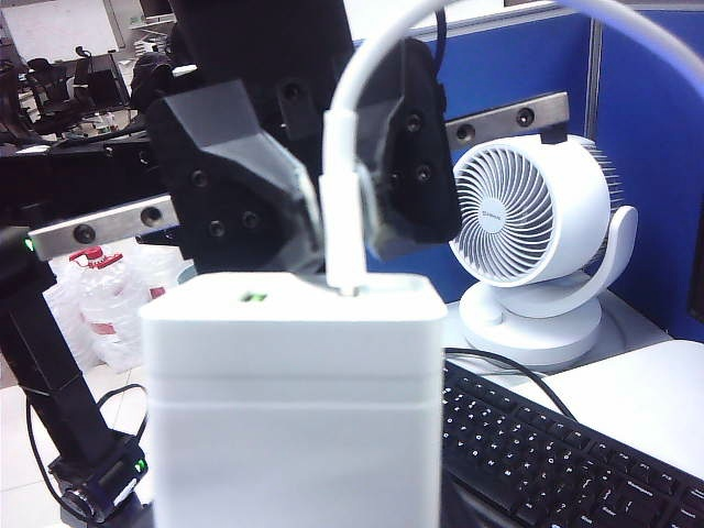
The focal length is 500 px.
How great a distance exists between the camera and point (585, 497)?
47.1 centimetres

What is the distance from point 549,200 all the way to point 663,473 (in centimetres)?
30.1

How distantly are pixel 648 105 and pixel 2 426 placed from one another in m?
0.987

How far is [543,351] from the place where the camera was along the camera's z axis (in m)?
0.684

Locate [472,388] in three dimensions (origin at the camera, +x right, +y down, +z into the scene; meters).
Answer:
(0.139, 0.153, 0.608)

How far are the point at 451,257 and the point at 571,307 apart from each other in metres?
0.220

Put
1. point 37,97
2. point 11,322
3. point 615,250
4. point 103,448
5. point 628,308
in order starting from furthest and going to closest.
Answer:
point 37,97 > point 628,308 > point 615,250 > point 103,448 > point 11,322

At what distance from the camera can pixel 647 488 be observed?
46.2 centimetres

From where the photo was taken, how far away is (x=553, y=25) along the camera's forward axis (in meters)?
0.667

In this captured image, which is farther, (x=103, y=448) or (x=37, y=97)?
(x=37, y=97)

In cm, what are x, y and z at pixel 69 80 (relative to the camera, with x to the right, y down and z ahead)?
(-237.1, -149.3, 412.9)

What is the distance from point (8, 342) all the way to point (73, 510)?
20.2 cm

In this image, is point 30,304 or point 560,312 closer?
point 30,304

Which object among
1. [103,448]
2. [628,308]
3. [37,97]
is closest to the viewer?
[103,448]

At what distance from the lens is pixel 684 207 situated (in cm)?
61.6

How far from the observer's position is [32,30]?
4201 millimetres

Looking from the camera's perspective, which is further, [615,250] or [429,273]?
[429,273]

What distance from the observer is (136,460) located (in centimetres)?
52.8

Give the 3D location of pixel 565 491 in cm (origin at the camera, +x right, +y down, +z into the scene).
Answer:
(19.9, 21.9, 48.1)

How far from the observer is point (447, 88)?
2.232ft

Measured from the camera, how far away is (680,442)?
527mm

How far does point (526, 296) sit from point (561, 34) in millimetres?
358

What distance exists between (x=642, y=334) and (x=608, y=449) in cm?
28.4
